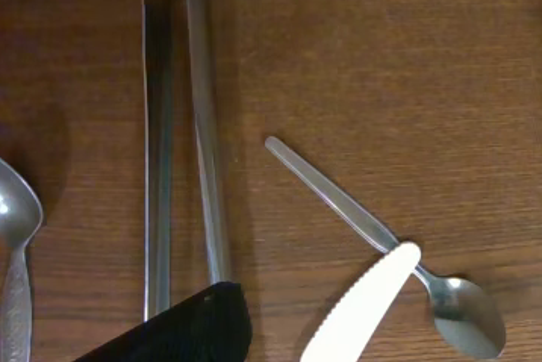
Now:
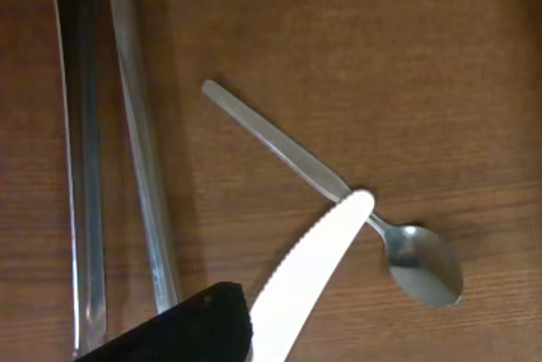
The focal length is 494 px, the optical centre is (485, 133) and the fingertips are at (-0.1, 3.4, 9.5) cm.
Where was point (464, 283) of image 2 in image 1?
[506, 336]
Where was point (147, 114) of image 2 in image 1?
[215, 167]
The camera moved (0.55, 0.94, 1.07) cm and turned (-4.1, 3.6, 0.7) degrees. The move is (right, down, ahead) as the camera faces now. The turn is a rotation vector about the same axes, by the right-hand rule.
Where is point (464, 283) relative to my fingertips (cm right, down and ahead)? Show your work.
In image 1: (506, 336)
Lens distortion: small
Corrected for the turn = (506, 336) rotated by (4.1, -3.6, -0.7) degrees = (477, 296)
Parallax in x = 477 - 464 = 13 px
Pixels from centre = 477 - 485 = -8 px
Depth = (focal length * move right - pixels from centre * move ahead) / parallax = (494 * 0.55 - (-8) * 1.07) / 13 = (271.7 - (-8.56)) / 13 = 280.26 / 13 = 21.6 cm
Right of the camera = (x - centre x) * depth / focal length = (464 - 485) * 21.6 / 494 = -0.9 cm
Down from the camera = (y - centre y) * depth / focal length = (283 - 133) * 21.6 / 494 = 6.6 cm
From the fingertips = (right, down, depth) - fingertips = (-0.9, 6.6, 21.6) - (-0.1, 3.4, 9.5) = (-0.8, 3.2, 12.1) cm
Is that point where the fingertips would close? no
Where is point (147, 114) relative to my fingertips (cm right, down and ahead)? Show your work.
In image 1: (215, 167)
Lens distortion: small, but the point shifts too little to triangulate reliably
Estimated depth ~ 20.5 cm
Right of the camera ~ -14.2 cm
Down from the camera ~ -0.8 cm
From the fingertips = (right, down, depth) - fingertips = (-14.2, -0.8, 20.5) - (-0.1, 3.4, 9.5) = (-14.1, -4.2, 11.0) cm
Is that point where the fingertips would close? no
